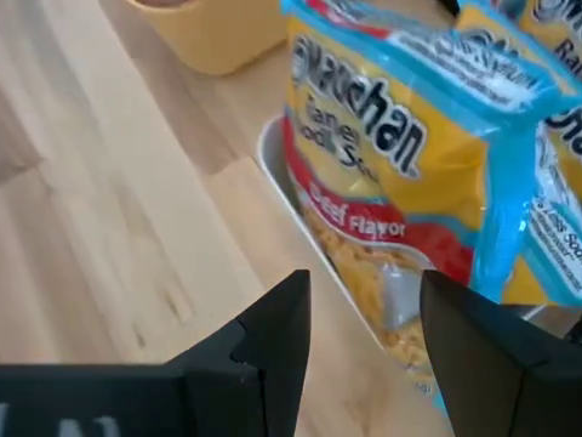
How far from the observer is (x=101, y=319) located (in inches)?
10.24

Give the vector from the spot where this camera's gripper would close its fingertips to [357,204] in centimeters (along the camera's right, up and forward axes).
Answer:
(0.1, 2.4, 2.4)

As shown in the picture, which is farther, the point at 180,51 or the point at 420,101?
the point at 180,51

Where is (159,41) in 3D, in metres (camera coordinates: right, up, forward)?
(-0.105, 0.143, 0.328)

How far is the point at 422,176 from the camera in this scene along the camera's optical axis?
0.106 metres

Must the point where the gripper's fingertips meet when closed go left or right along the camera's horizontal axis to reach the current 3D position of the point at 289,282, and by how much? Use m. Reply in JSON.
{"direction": "left", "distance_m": 0.022}

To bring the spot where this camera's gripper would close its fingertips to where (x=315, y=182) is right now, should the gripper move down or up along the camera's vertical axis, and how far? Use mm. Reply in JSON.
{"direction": "up", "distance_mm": 32}

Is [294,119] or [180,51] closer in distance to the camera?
[294,119]

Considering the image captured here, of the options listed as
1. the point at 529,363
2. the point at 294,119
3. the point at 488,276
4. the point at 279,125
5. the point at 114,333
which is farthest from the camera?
the point at 114,333

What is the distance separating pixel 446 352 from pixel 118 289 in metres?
0.234

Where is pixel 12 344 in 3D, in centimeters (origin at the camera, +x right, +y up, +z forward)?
(-17.6, -8.0, 26.5)

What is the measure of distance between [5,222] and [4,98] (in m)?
0.108

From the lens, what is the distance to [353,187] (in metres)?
0.130

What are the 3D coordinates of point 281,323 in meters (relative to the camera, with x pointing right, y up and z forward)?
(-0.001, -0.019, 0.073)

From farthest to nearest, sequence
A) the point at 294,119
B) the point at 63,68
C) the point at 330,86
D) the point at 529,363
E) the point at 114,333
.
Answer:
the point at 63,68
the point at 114,333
the point at 294,119
the point at 330,86
the point at 529,363

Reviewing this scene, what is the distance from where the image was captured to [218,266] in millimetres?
258

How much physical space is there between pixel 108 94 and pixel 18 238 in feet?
0.406

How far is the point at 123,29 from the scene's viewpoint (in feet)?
1.110

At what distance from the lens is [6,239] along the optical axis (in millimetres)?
291

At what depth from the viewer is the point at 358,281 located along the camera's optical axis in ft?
0.469

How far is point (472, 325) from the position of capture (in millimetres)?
70

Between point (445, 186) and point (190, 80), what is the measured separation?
0.257m

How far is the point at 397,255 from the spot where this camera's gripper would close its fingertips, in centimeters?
2.5

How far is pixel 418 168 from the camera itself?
106mm

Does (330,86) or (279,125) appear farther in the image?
(279,125)

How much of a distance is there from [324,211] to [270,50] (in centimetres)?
20.9

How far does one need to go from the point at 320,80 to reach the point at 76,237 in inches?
8.97
